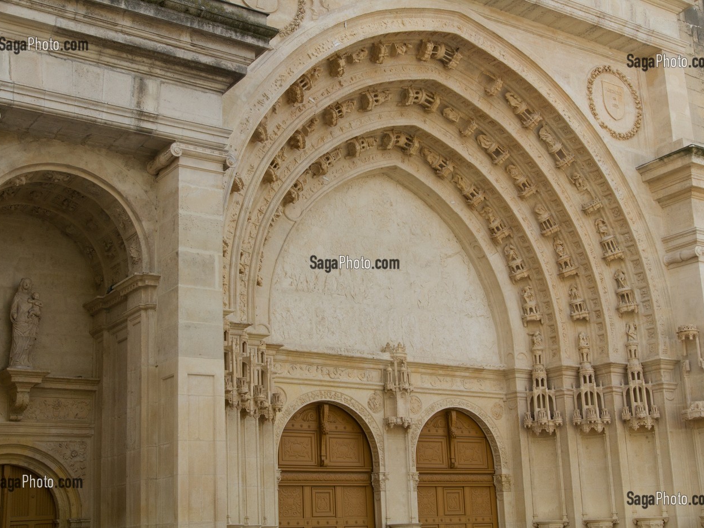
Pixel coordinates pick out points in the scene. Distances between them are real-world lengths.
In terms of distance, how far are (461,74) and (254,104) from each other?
362cm

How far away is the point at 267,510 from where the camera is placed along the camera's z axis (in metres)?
10.2

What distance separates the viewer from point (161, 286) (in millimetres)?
8363

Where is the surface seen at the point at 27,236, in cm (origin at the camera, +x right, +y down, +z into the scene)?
(-318, -27, 938)

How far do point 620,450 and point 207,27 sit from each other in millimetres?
7573

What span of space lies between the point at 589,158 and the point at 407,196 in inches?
97.5

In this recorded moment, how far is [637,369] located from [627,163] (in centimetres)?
278

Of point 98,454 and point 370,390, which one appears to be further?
point 370,390

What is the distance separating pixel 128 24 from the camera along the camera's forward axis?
26.4 ft

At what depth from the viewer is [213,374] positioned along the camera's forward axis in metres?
8.03

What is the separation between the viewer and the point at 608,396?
1257 centimetres

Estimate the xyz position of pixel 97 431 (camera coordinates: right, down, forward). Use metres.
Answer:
(-2.42, 1.59, 9.08)

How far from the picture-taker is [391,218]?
1260cm

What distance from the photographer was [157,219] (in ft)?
28.1

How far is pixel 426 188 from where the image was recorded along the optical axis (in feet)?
42.2

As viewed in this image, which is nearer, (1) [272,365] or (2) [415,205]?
(1) [272,365]

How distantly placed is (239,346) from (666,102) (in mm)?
7199

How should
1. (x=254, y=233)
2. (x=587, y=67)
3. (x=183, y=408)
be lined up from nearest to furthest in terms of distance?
(x=183, y=408)
(x=254, y=233)
(x=587, y=67)

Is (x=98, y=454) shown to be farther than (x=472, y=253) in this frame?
No

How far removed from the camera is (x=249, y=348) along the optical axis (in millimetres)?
10159

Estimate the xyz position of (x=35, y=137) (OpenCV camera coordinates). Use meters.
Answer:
(-2.69, -1.07, 8.15)

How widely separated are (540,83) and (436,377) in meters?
4.03

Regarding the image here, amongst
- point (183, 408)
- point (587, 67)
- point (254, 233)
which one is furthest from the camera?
point (587, 67)
